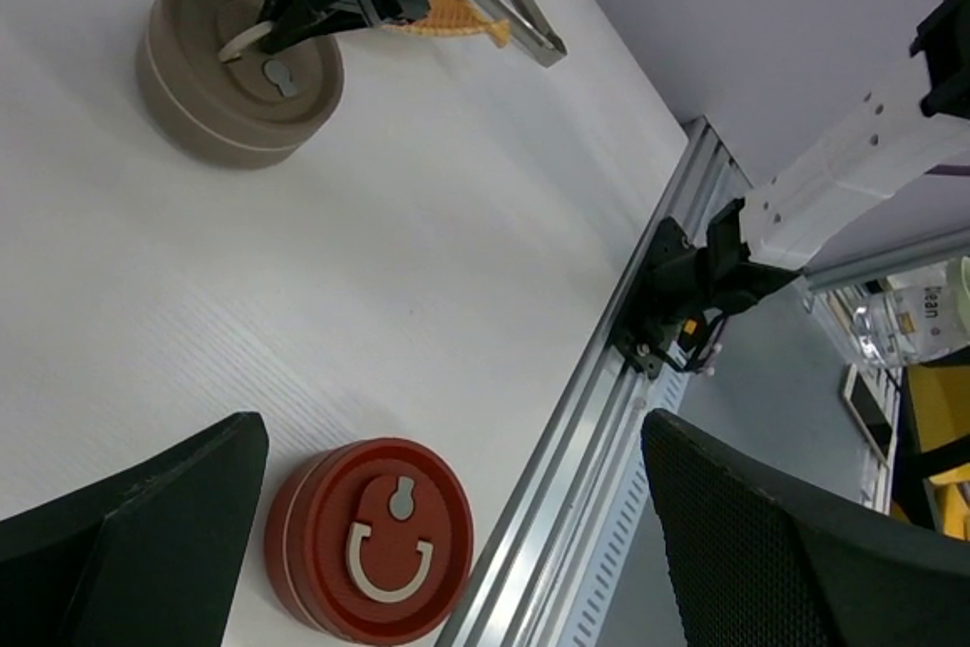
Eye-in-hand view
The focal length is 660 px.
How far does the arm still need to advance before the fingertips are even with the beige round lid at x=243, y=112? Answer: 262 mm
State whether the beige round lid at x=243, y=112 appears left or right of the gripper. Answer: left
